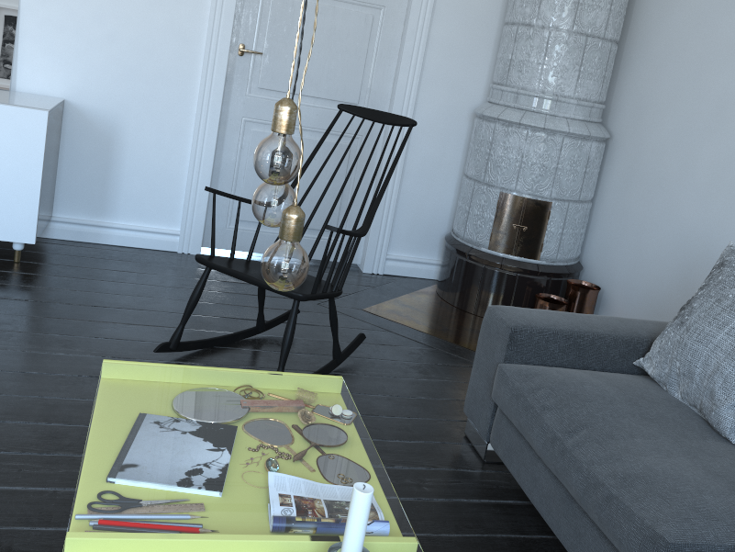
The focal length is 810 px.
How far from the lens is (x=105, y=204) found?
14.0 feet

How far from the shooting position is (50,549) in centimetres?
192

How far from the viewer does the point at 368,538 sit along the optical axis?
35.9ft

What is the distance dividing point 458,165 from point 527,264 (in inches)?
32.2

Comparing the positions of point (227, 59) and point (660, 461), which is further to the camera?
point (227, 59)

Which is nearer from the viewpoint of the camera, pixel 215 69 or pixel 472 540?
pixel 472 540

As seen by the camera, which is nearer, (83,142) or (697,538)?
(697,538)

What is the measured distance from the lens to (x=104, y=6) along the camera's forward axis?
13.0ft

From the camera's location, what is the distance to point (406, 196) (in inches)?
182

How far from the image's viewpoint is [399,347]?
3.60 m

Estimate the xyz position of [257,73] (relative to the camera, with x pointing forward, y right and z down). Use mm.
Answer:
(4282, -593, -1085)

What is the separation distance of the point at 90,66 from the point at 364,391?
7.37 feet

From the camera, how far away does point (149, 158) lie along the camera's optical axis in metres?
4.24

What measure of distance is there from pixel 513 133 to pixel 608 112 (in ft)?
2.07

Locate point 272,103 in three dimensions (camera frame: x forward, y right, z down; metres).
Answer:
(4.34, -0.52, -0.94)

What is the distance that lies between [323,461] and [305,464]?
26 cm

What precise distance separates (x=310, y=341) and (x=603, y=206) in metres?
1.79

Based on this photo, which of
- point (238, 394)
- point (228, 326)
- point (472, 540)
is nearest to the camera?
point (472, 540)

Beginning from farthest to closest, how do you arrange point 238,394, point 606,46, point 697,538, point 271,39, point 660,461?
point 238,394 → point 271,39 → point 606,46 → point 660,461 → point 697,538

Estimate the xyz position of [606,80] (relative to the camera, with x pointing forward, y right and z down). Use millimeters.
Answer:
(4066, 1225, -1002)

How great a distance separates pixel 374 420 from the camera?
113 inches

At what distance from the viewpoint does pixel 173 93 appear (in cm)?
416

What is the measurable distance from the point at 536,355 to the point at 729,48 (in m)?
1.77
